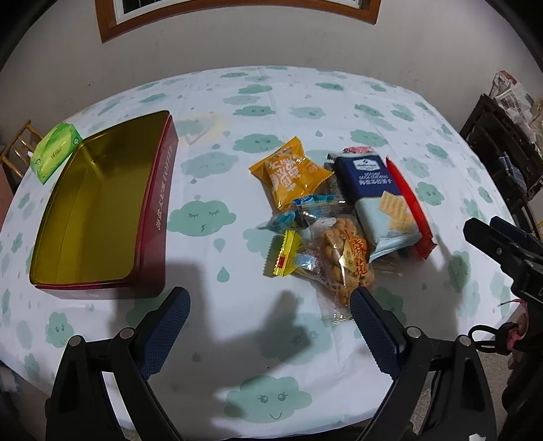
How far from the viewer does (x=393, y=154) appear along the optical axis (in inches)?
11.15

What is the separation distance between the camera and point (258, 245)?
0.630 feet

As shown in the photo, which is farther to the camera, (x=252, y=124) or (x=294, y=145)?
(x=252, y=124)

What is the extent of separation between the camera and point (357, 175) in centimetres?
18.9

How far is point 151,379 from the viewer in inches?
4.67

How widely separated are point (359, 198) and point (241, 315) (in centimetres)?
14.2

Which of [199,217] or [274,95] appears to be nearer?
[199,217]

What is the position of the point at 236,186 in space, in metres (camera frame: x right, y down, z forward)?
(-0.038, -0.038, 0.228)

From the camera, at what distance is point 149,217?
0.508ft

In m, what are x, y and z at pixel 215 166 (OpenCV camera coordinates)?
(-0.068, -0.066, 0.243)

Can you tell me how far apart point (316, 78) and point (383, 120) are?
0.21 meters

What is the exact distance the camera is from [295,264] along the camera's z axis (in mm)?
159

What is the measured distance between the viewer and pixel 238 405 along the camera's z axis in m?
0.12

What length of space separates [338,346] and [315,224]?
0.345 feet

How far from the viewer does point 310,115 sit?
317 mm

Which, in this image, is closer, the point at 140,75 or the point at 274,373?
the point at 274,373

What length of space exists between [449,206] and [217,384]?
0.37 m
